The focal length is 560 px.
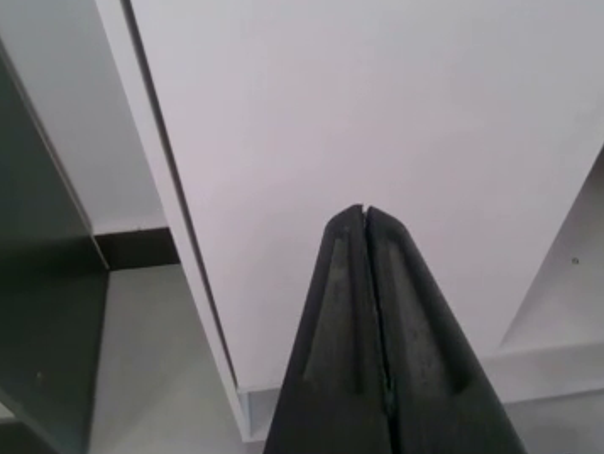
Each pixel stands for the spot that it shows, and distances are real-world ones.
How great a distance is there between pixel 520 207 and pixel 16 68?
46.5cm

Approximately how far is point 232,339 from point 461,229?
197 millimetres

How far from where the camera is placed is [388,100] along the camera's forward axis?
283 mm

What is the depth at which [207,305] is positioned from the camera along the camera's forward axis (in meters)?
0.397

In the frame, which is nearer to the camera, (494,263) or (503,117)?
(503,117)

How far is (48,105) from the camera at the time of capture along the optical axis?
562mm

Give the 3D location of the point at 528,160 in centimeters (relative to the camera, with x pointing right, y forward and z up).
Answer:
(13.6, 32.9, 4.0)

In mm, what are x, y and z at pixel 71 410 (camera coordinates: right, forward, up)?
(-239, 572, -191)

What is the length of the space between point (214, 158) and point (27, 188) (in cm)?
32.2

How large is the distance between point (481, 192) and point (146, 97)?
20.6 centimetres

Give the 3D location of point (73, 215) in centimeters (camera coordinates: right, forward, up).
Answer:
(-26.3, 64.6, 1.2)

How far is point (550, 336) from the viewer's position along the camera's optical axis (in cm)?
53.2

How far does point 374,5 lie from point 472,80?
0.229 ft

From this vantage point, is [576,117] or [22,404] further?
[22,404]

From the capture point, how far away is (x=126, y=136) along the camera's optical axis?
23.52 inches

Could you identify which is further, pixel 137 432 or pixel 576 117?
pixel 137 432

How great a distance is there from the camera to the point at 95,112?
570mm

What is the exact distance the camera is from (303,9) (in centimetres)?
24.0

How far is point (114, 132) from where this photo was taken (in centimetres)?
59.2

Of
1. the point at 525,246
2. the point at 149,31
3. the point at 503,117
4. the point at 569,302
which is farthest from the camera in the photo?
the point at 569,302

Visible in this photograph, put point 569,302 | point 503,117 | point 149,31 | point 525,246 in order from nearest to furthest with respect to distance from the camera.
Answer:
1. point 149,31
2. point 503,117
3. point 525,246
4. point 569,302

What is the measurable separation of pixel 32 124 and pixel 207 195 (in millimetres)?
341

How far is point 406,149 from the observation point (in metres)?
0.310
